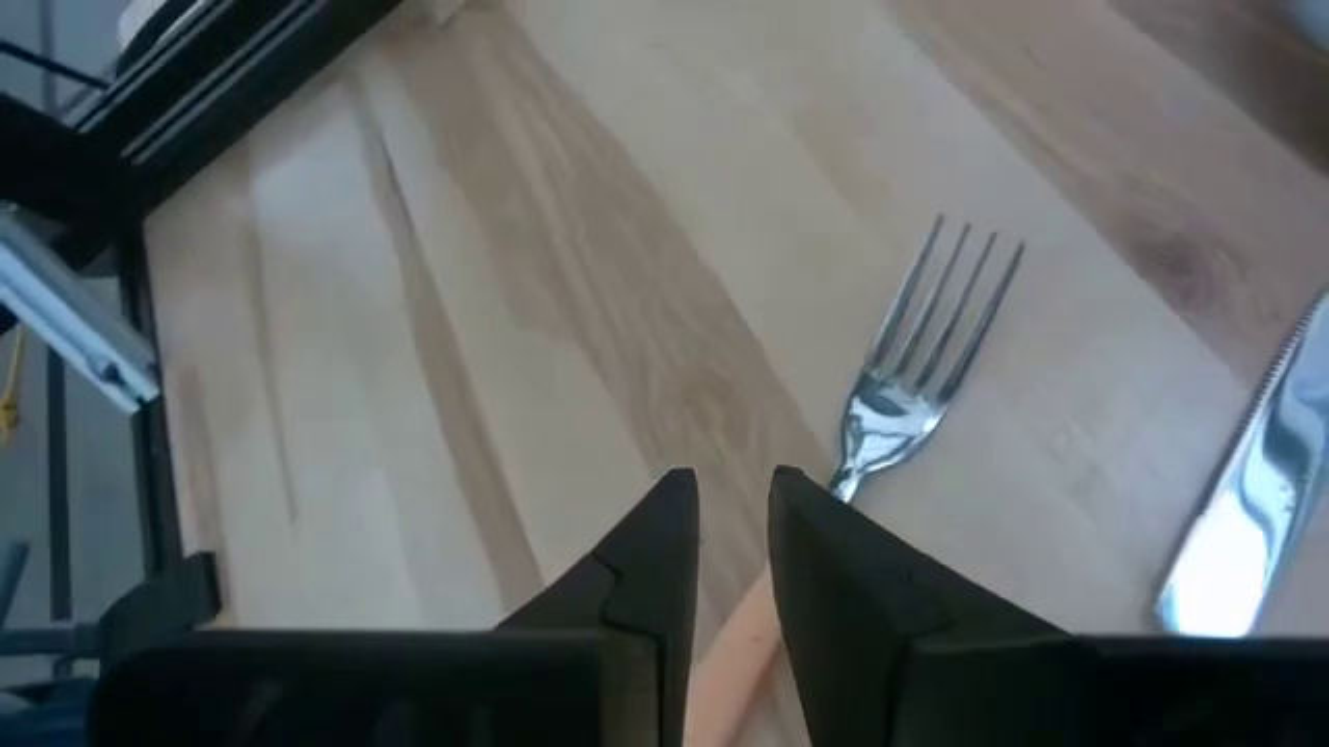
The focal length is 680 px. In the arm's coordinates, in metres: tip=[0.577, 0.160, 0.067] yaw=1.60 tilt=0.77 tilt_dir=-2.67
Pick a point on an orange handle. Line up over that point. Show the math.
Orange handle: pixel (731, 671)
Spot straight below the gripper: (818, 533)
Offset right in the image ~ -0.023 m
Offset up in the image ~ -0.032 m
Image right, in the arm's axes = (cos(yaw), sin(yaw)) = (cos(1.60), sin(1.60)) = (-0.029, 1.000)
Image up, in the arm's axes = (-sin(yaw), cos(yaw)) = (-1.000, -0.029)
Move = offset right * image right + offset up * image up = -0.023 * (-0.029, 1.000) + (-0.032) * (-1.000, -0.029) = (0.033, -0.022) m
Target = tip + move = (0.577, 0.160) + (0.033, -0.022) = (0.610, 0.138) m
Length of the move = sqrt(0.033**2 + (-0.022)**2) = 0.040 m
Lined up already (within 0.02 m)? 0.040 >= 0.02, so no
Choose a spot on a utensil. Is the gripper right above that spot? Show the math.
Utensil: pixel (906, 384)
Spot straight below the gripper: (818, 533)
Offset right in the image ~ 0.025 m
Offset up in the image ~ 0.037 m
Image right, in the arm's axes = (cos(yaw), sin(yaw)) = (cos(1.60), sin(1.60)) = (-0.029, 1.000)
Image up, in the arm's axes = (-sin(yaw), cos(yaw)) = (-1.000, -0.029)
Move = offset right * image right + offset up * image up = 0.025 * (-0.029, 1.000) + 0.037 * (-1.000, -0.029) = (-0.038, 0.024) m
Target = tip + move = (0.577, 0.160) + (-0.038, 0.024) = (0.539, 0.184) m
Length of the move = sqrt((-0.038)**2 + 0.024**2) = 0.045 m
Lined up (within 0.02 m)? 0.045 >= 0.02, so no
